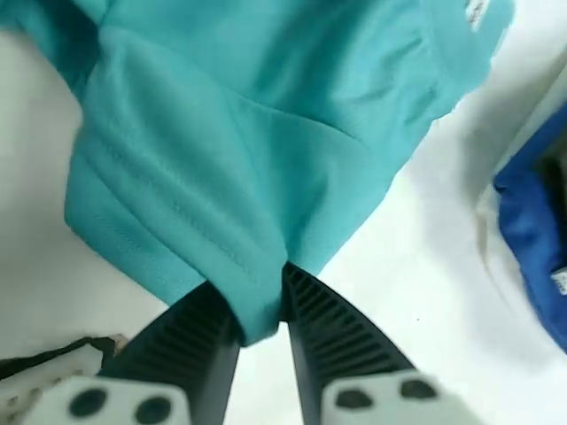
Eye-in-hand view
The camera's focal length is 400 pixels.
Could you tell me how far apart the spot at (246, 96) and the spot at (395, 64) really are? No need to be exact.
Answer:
7 cm.
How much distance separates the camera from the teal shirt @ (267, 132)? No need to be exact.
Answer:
18 cm.
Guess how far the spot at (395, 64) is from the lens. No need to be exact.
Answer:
18 cm.
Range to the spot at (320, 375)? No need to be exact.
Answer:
8 cm.
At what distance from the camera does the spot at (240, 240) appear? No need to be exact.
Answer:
13 cm.
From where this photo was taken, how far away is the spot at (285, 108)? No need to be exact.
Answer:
18 cm.
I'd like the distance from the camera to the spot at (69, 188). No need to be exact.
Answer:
19 cm.
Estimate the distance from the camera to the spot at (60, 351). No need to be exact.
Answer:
20 cm.
